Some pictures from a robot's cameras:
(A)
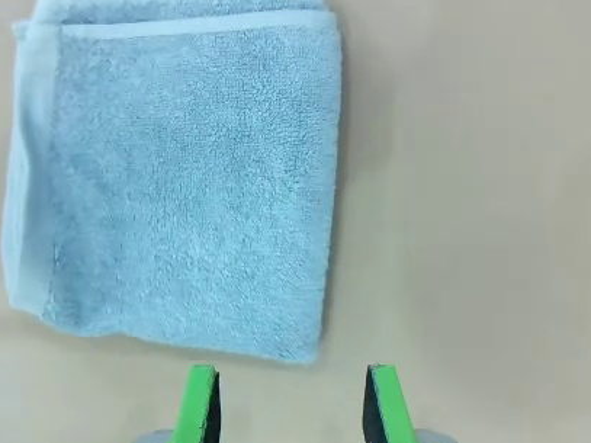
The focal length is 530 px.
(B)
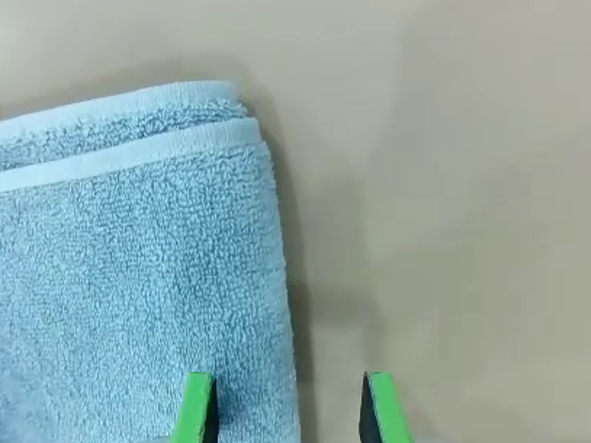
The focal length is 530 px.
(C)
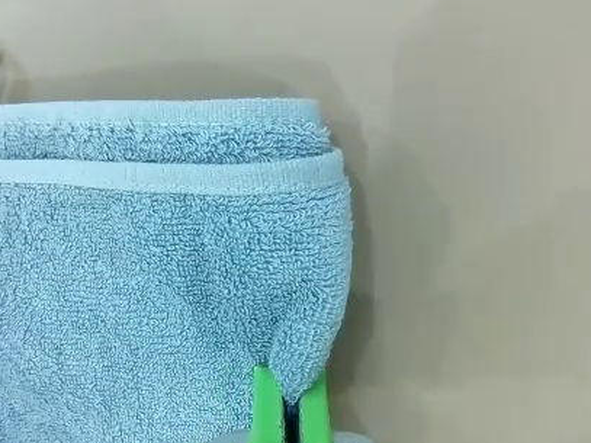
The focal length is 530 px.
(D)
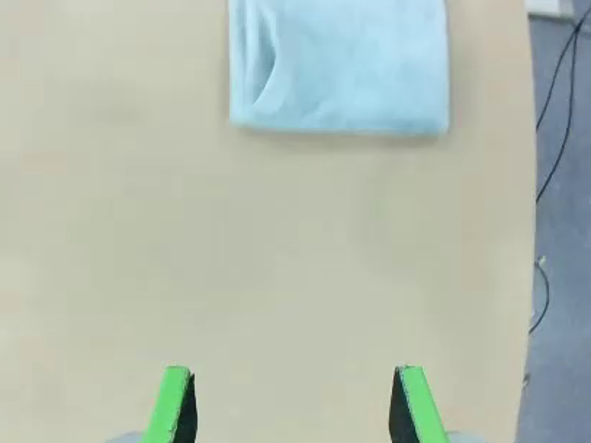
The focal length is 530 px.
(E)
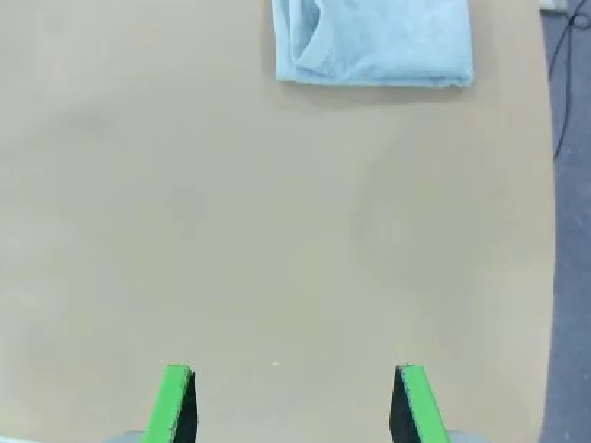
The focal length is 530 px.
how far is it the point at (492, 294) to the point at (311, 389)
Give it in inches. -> 7.7 inches
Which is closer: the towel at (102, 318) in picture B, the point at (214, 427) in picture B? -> the point at (214, 427) in picture B
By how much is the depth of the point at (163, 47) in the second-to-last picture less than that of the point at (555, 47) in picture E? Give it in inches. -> 33.7 inches
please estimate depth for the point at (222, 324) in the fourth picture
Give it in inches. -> 18.2 inches
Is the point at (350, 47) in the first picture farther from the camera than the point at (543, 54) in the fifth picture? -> no
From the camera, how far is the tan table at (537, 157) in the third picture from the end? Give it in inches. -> 5.4 inches
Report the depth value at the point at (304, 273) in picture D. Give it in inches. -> 17.9 inches
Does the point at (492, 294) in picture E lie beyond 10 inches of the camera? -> yes
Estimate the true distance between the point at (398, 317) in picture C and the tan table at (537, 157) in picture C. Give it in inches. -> 2.4 inches
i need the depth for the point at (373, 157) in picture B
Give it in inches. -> 6.0 inches
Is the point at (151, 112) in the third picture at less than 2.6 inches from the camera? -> no
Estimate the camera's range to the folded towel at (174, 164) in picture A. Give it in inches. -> 10.3 inches
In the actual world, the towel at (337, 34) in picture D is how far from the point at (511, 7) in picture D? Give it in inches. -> 6.7 inches
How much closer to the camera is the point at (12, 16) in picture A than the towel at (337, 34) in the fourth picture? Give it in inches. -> 5.6 inches
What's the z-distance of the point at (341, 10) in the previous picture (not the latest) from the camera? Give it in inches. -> 16.3 inches
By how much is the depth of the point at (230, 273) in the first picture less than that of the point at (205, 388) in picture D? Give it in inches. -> 8.1 inches
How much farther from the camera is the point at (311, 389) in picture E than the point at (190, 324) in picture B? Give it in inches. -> 13.3 inches
